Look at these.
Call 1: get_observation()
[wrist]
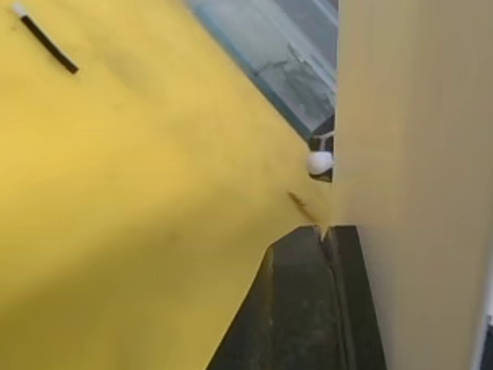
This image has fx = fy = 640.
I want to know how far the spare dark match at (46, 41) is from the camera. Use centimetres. approximately 29.1 cm
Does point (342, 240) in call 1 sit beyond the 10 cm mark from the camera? no
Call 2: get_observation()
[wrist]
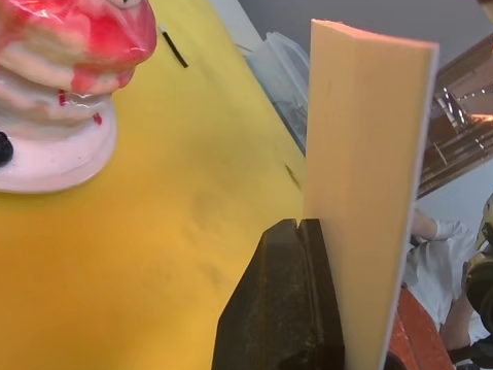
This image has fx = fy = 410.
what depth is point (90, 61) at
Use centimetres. approximately 14.3 cm
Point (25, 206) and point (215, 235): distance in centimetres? approximately 10.7 cm
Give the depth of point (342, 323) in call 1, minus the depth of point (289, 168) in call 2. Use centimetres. -34.2 cm
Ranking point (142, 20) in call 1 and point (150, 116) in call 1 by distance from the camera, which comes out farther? point (142, 20) in call 1
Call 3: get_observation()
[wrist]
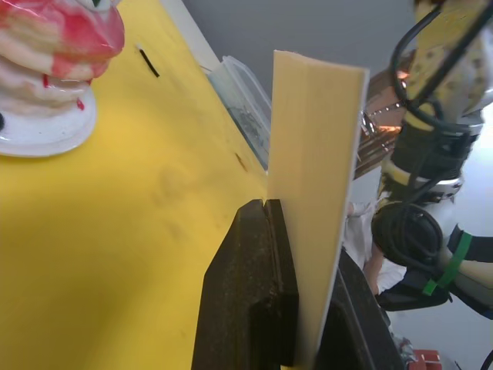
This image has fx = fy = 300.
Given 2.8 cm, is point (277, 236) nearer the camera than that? no
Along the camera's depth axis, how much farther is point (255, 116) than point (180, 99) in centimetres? approximately 15.1 cm
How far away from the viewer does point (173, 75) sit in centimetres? approximately 36.3 cm
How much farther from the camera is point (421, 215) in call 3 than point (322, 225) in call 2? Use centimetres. 22.8 cm
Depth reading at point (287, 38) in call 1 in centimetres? approximately 44.2 cm
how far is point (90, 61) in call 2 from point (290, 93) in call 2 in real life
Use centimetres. approximately 38.0 cm
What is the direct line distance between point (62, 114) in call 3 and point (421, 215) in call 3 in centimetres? approximately 31.7 cm
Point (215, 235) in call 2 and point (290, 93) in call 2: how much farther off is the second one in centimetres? approximately 26.3 cm
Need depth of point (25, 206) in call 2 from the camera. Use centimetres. approximately 15.4 cm
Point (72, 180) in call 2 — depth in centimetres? approximately 16.9 cm
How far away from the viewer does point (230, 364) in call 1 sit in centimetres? approximately 6.6 cm
